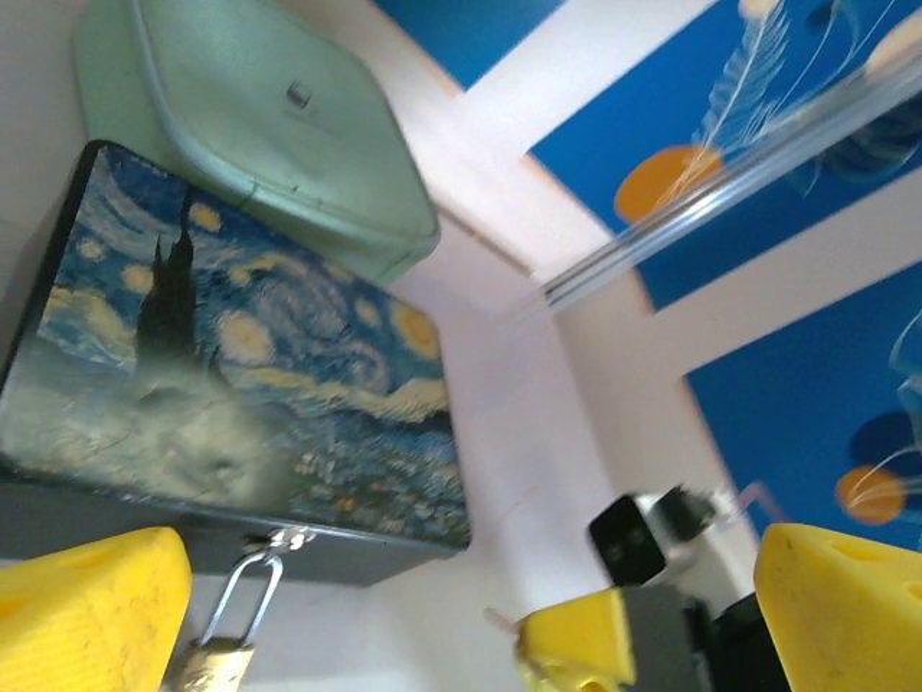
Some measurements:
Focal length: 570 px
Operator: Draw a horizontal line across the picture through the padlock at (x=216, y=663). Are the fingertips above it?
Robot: Yes
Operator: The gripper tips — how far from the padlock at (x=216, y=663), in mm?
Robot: Roughly 226 mm
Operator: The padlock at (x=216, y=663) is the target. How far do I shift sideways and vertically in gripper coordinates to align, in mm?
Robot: Left by 114 mm and down by 169 mm
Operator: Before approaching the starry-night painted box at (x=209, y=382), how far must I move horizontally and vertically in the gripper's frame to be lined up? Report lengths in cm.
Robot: Left by 11.5 cm and down by 5.2 cm
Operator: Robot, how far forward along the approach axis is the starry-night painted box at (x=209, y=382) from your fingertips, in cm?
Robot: Roughly 14.9 cm
